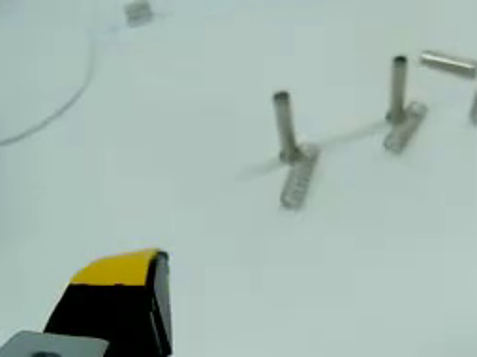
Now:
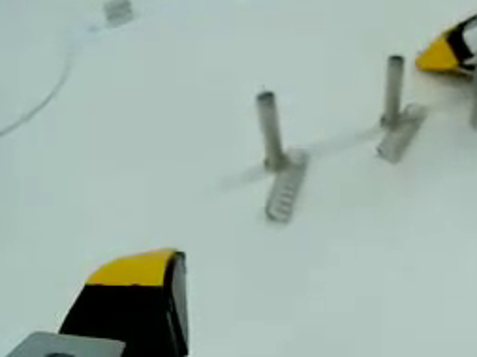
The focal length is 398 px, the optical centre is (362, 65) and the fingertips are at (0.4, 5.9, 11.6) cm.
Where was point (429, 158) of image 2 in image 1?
[433, 151]
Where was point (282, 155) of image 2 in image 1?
[296, 148]
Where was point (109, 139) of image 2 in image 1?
[133, 137]
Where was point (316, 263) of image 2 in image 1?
[326, 248]
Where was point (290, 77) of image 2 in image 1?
[302, 75]
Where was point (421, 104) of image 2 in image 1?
[424, 100]
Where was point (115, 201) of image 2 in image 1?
[138, 195]
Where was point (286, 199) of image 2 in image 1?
[299, 189]
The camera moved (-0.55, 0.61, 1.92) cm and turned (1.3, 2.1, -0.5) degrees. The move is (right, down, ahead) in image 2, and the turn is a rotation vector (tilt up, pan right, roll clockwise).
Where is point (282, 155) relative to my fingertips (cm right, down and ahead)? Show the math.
In image 1: (296, 148)
Lens distortion: small
Without the rotation = (296, 148) rotated by (-1.3, -2.1, 0.5) degrees = (280, 157)
Shift in x = 280 - 282 = -2 px, too small to triangulate
Depth by eye: about 25.7 cm
Right of the camera: about -5.3 cm
Down from the camera: about 6.0 cm
Offset = (right, down, depth) - fingertips = (-5.3, 6.0, 25.7) - (0.4, 5.9, 11.6) = (-5.7, 0.1, 14.1) cm
Is that point where the fingertips would close? no
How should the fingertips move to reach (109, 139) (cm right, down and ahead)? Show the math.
In image 1: (133, 137)
Lens distortion: too large to triangulate
Depth by eye: about 26.7 cm
Right of the camera: about -20.1 cm
Down from the camera: about 5.9 cm
Offset = (right, down, depth) - fingertips = (-20.1, 5.9, 26.7) - (0.4, 5.9, 11.6) = (-20.5, 0.0, 15.1) cm
Is that point where the fingertips would close? no
